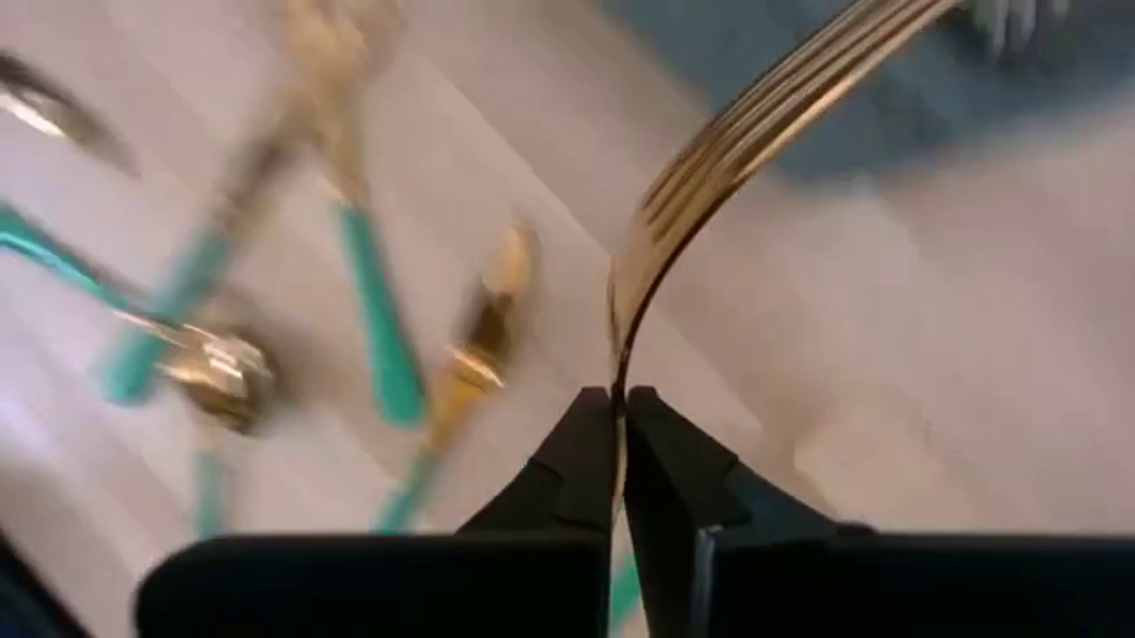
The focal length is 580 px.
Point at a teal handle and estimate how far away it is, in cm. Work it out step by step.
Pixel: (396, 383)
Opposite edges: (354, 205), (405, 424)
Apparent span = sqrt((405 - 354)^2 + (424 - 205)^2) = 225 px
Actual span ≈ 10.3 cm
Depth = focal length * actual span / apparent span = 580 * 10.3 / 225 = 26.6 cm
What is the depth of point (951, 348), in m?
0.233
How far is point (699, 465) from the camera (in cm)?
7.3
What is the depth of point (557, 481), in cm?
6.8
